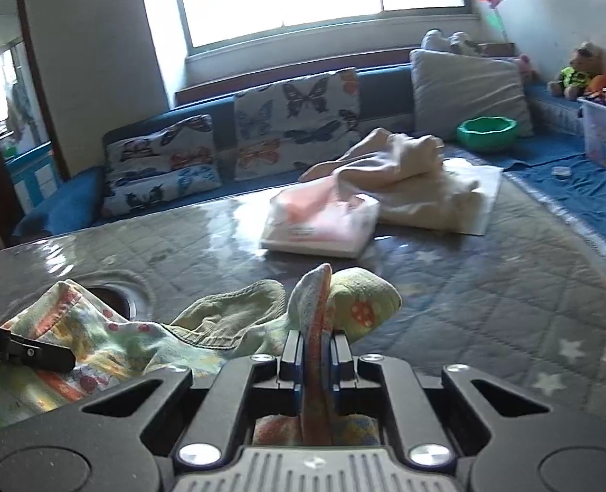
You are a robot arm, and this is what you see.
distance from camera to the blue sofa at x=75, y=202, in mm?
It's roughly 1609 millimetres from the lens.
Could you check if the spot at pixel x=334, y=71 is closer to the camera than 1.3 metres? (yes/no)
no
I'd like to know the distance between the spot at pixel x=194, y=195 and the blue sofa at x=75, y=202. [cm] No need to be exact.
58 centimetres or so.
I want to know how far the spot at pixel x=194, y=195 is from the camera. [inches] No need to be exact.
That's 68 inches.
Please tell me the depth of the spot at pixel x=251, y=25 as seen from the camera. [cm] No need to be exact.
It's roughly 246 centimetres from the lens.
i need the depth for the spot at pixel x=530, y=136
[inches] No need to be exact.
60 inches from the camera.
